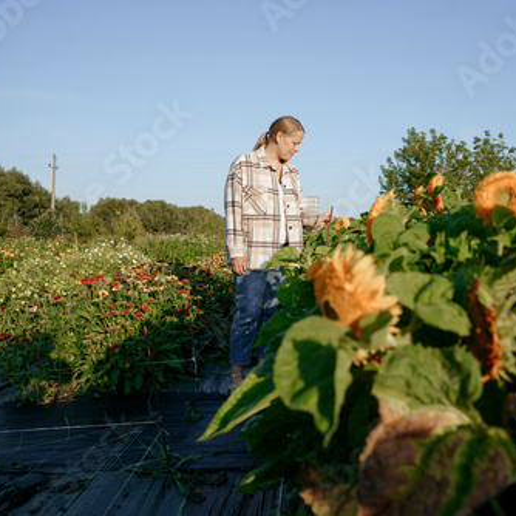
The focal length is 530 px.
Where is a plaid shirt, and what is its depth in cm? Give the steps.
Pixel: (261, 209)
Edge pixels: (261, 269), (263, 145)
Apparent size = √((263 − 261)² + (269 − 145)²) = 124 px
Real size ≈ 71.0 cm
Depth = focal length × real size ÷ apparent size = 530 × 71.0 ÷ 124 = 303.5 cm
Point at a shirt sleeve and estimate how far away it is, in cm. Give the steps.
Pixel: (234, 213)
Edge pixels: (234, 162), (235, 257)
Apparent size = √((235 − 234)² + (257 − 162)²) = 95 px
Real size ≈ 52.9 cm
Depth = focal length × real size ÷ apparent size = 530 × 52.9 ÷ 95 = 295.1 cm
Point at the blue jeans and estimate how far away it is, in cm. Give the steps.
Pixel: (252, 311)
Edge pixels: (237, 365), (264, 271)
Apparent size = √((264 − 237)² + (365 − 271)²) = 98 px
Real size ≈ 56.9 cm
Depth = focal length × real size ÷ apparent size = 530 × 56.9 ÷ 98 = 307.7 cm
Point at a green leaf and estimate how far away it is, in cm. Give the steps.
Pixel: (314, 371)
Edge pixels: (309, 317), (325, 445)
Apparent size = √((325 − 309)² + (445 − 317)²) = 129 px
Real size ≈ 22.0 cm
Depth = focal length × real size ÷ apparent size = 530 × 22.0 ÷ 129 = 90.4 cm
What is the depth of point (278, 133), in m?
3.02
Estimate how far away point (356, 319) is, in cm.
93.9
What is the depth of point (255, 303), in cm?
306.4
